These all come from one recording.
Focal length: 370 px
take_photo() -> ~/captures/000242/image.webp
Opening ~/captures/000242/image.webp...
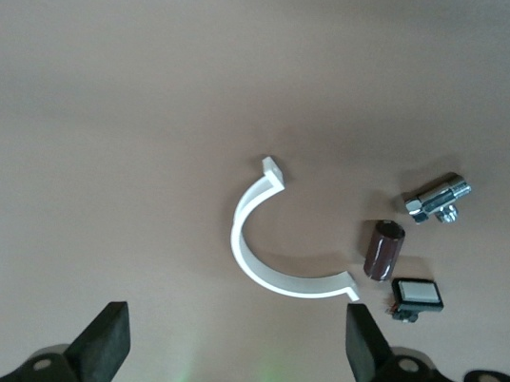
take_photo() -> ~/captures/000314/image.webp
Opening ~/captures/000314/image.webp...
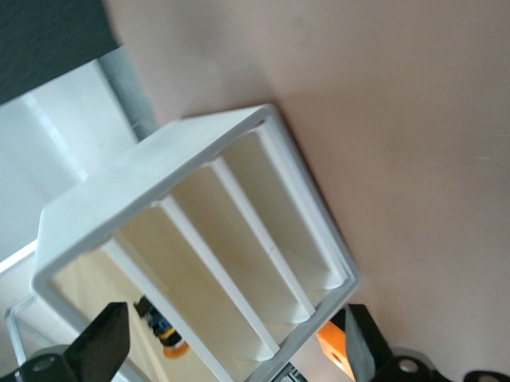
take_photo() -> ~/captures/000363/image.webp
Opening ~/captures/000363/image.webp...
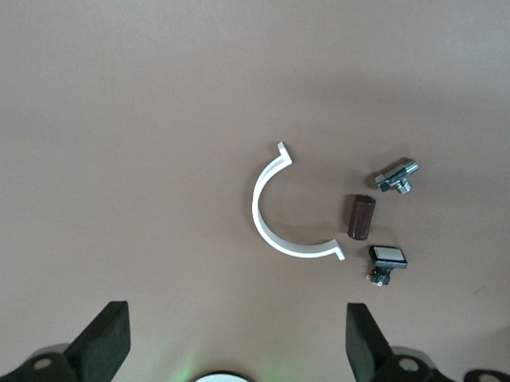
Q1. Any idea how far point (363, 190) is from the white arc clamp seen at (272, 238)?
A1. 150 mm

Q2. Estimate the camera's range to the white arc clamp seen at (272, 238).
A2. 546 mm

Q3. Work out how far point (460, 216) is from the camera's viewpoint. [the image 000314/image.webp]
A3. 297 mm

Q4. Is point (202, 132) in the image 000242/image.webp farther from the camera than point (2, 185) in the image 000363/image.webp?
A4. no

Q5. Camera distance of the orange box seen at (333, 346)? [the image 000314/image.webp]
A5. 605 mm

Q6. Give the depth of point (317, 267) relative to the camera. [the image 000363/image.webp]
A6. 585 mm

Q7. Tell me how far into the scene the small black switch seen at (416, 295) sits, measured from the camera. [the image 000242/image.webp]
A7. 409 mm

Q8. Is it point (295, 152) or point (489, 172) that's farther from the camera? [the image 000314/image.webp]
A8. point (295, 152)

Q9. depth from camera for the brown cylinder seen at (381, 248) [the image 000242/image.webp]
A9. 367 mm

